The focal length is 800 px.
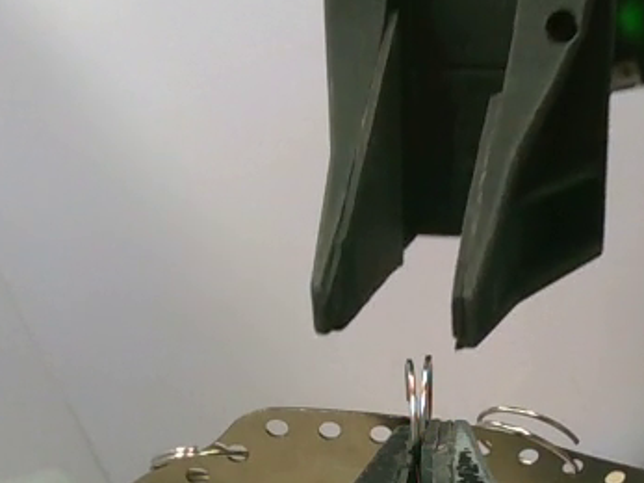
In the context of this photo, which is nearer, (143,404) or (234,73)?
(234,73)

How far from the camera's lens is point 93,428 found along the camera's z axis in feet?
3.391

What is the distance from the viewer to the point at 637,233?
2.368ft

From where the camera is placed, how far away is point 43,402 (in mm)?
994

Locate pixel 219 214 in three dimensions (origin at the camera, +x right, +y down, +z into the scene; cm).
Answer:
(-10.2, -2.7, 87.9)

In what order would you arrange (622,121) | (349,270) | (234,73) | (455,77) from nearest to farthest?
1. (349,270)
2. (455,77)
3. (622,121)
4. (234,73)

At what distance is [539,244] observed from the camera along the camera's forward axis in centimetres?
20.1

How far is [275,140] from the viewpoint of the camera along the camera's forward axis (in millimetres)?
832

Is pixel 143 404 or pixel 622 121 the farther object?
pixel 143 404

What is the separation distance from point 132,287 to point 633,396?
1.850 feet

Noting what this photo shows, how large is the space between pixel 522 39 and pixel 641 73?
154mm

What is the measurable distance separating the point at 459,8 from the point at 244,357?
74.0 cm

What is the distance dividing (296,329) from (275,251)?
90 millimetres

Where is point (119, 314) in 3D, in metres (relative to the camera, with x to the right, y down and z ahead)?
(-0.225, 0.086, 0.965)

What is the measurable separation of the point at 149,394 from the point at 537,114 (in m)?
0.869

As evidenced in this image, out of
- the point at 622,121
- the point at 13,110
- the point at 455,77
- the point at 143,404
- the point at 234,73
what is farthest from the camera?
the point at 143,404

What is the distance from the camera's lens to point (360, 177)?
7.28 inches

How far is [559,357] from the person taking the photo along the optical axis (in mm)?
786

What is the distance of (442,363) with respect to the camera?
0.836 meters

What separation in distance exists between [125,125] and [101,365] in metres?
0.293

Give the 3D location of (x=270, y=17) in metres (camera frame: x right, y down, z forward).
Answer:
(-0.045, -0.211, 0.797)

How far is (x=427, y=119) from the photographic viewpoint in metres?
0.231
